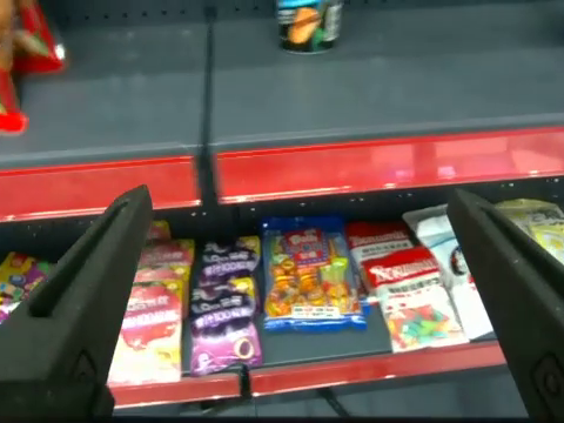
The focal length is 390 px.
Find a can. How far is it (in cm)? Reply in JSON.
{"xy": [306, 37], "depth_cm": 41.0}
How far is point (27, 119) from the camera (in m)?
0.337
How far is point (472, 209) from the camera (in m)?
0.116
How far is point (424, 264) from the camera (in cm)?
66.8
